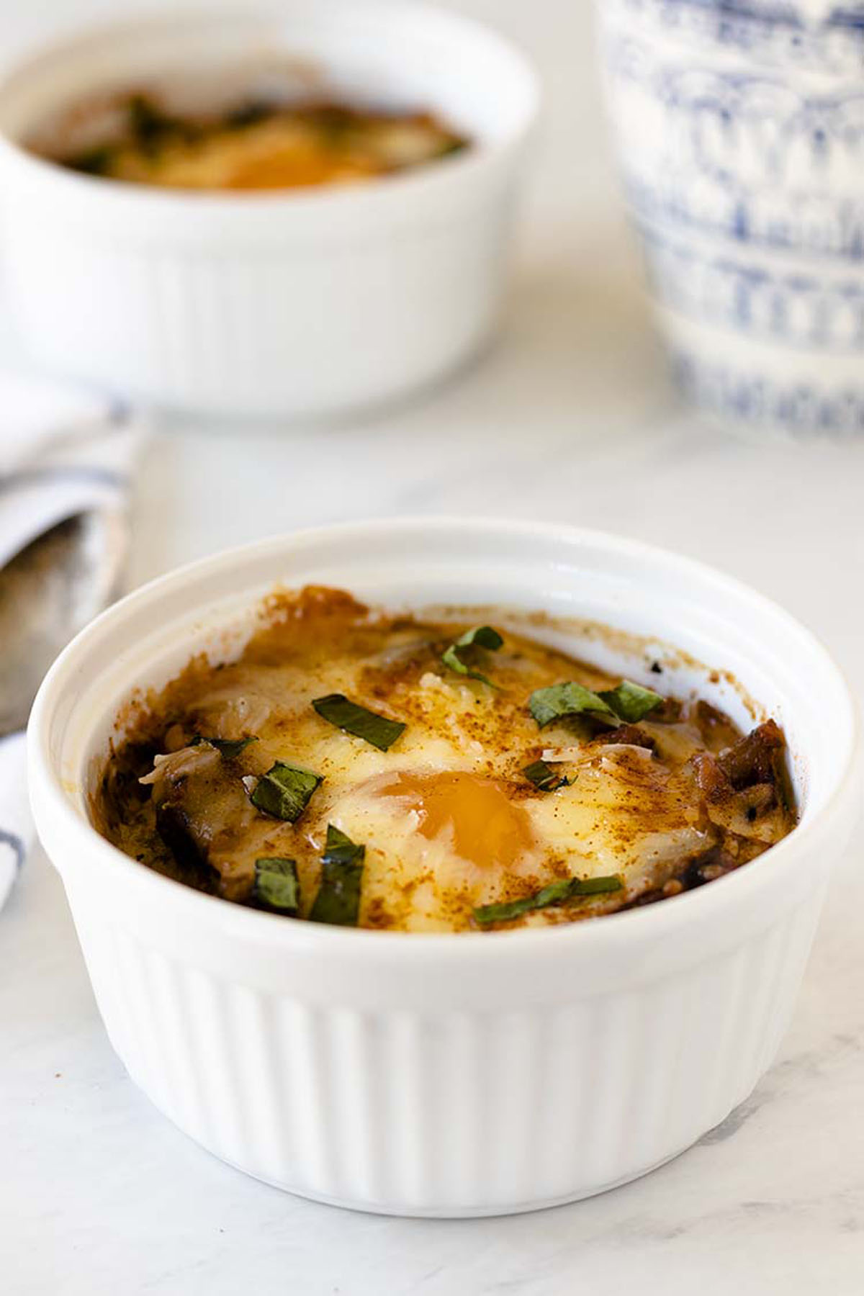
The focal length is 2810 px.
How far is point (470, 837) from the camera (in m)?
0.359
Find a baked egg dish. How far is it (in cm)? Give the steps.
Position in the image: (433, 774)
Edge pixels: (111, 758), (790, 795)
Size in the image = √((790 − 111)² + (795 − 758)²) = 680 px
Actual size ≈ 9.1 cm
Depth = focal length × actual size / size in the image = 2810 × 9.1 / 680 = 37.6 cm
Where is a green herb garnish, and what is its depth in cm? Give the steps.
Position in the image: (546, 898)
Edge pixels: (474, 918), (619, 878)
Size in the image = √((619 − 474)² + (918 − 878)²) = 150 px
Actual size ≈ 1.9 cm
Depth = focal length × actual size / size in the image = 2810 × 1.9 / 150 = 35.6 cm
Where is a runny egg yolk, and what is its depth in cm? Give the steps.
Position in the image: (464, 814)
Edge pixels: (385, 775), (531, 847)
Size in the image = √((531 − 385)² + (847 − 775)²) = 163 px
Actual size ≈ 2.1 cm
Depth = focal length × actual size / size in the image = 2810 × 2.1 / 163 = 36.2 cm
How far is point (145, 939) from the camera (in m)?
0.342
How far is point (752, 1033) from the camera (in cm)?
35.4
